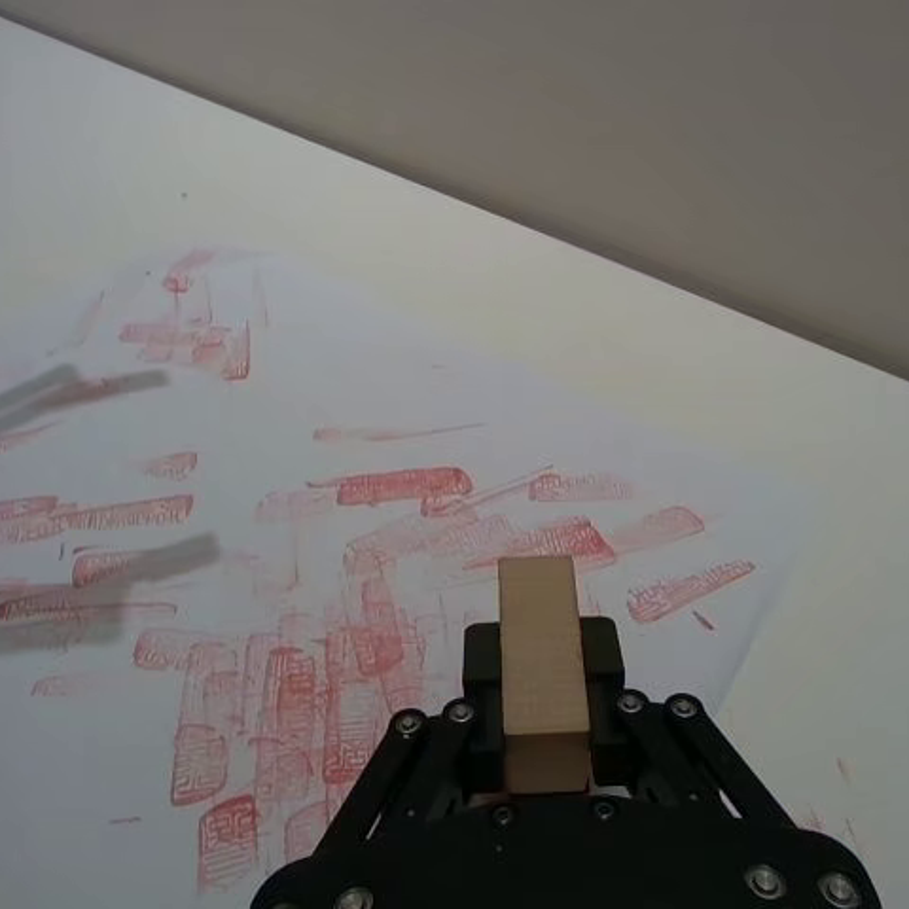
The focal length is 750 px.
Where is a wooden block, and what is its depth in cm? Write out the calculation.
Position in the image: (546, 711)
Edge pixels: (503, 676), (584, 672)
Size in the image = √((584 - 503)² + (676 - 672)²) = 81 px
Physical size ≈ 1.6 cm
Distance from the camera = focal length · physical size / size in the image = 750 · 1.6 / 81 = 14.8 cm
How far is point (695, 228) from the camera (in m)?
0.324
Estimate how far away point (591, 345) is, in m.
0.293
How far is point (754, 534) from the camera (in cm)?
23.2
